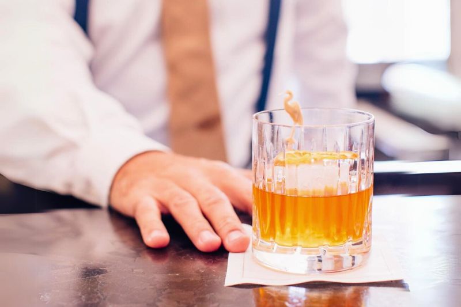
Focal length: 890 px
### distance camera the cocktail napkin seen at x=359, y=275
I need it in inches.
23.3 inches

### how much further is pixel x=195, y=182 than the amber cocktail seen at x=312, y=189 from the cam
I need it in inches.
5.7 inches

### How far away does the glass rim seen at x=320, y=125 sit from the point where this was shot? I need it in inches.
23.1 inches

